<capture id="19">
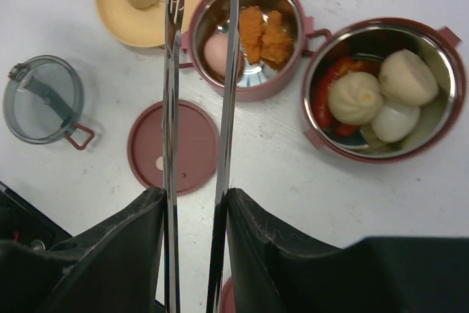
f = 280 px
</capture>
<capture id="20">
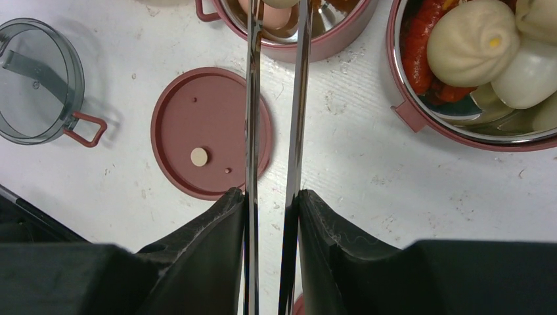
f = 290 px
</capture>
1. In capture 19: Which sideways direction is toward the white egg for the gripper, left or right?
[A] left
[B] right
B
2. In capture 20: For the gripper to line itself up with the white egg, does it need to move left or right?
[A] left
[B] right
B
